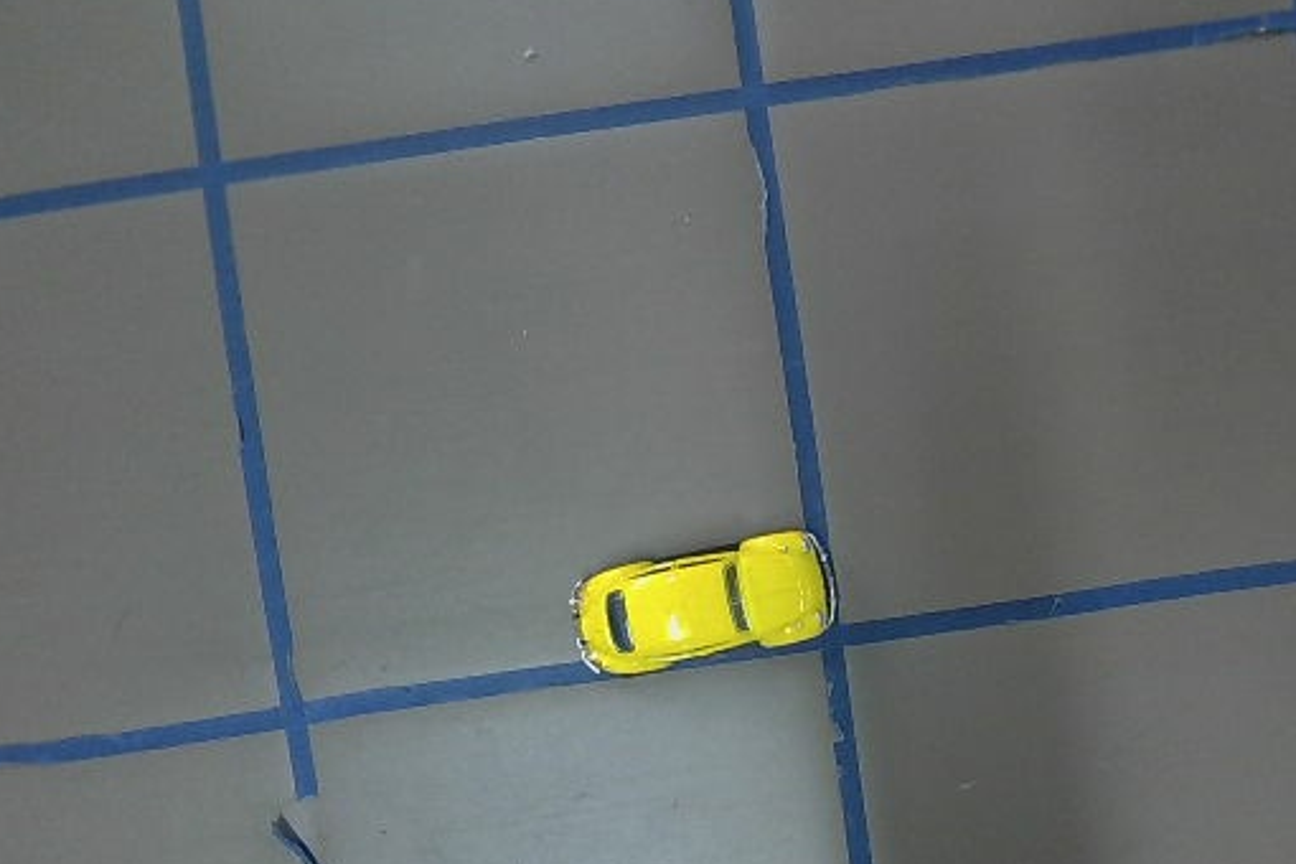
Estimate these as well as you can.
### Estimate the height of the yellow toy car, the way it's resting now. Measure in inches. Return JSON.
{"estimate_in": 1.4}

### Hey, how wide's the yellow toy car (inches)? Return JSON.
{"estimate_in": 1.6}

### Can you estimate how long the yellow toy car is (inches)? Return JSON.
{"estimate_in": 4.4}

